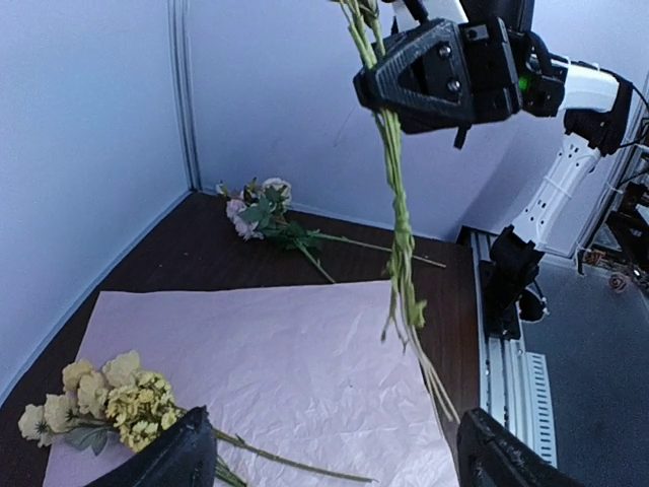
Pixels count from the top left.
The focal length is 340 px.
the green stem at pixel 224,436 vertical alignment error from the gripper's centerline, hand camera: 28 centimetres down
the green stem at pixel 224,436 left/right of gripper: left
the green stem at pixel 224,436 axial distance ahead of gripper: 18 centimetres
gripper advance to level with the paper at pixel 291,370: 30 centimetres
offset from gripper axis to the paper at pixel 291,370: 6 centimetres left, then 26 centimetres down
